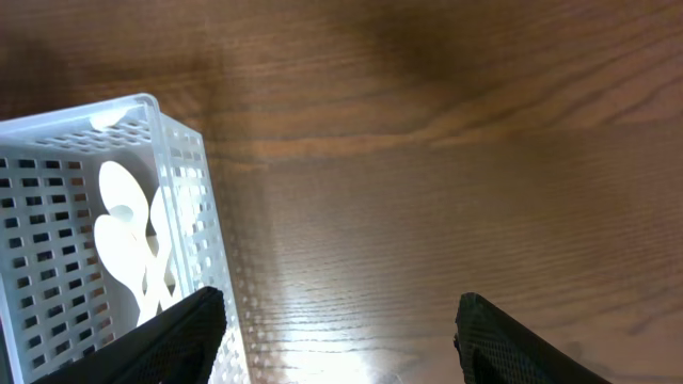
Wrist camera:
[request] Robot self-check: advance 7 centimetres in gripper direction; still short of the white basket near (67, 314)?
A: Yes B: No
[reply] A: Yes
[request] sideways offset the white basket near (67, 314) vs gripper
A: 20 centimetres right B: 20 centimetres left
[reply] B: 20 centimetres left
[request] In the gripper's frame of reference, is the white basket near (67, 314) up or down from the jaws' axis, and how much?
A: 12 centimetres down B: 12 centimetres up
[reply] A: 12 centimetres down
